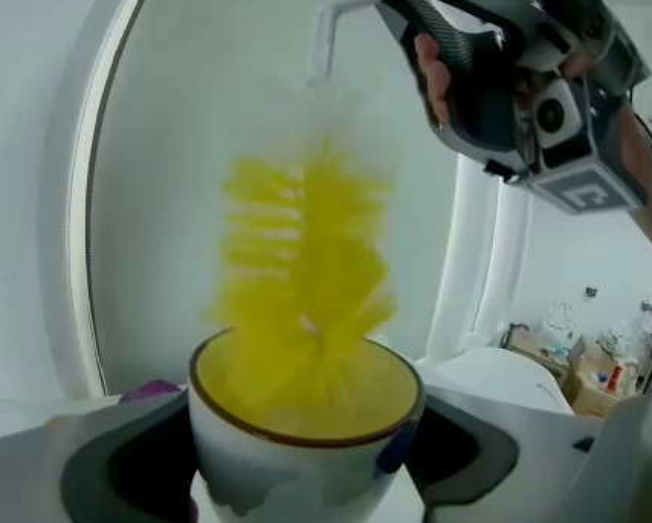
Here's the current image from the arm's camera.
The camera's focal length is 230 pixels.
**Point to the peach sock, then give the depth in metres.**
The camera can't see the peach sock from here.

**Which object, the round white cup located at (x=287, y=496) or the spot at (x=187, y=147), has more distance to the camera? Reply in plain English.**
The spot at (x=187, y=147) lies farther out.

